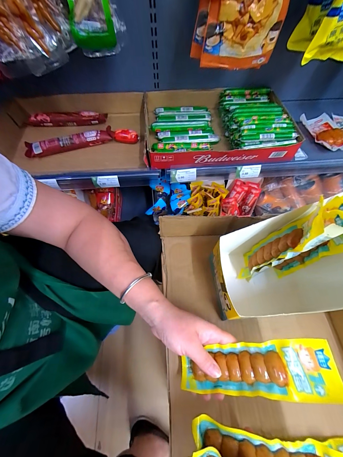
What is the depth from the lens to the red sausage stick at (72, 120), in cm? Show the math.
Edges: (27, 121), (107, 117)
Actual span across the line of sight ≈ 24.8 cm
Apparent span = sqrt((107 - 27)^2 + (121 - 117)^2) = 80 px
Focal length ≈ 200 px
Depth = focal length * actual span / apparent span = 200 * 24.8 / 80 = 62.0 cm
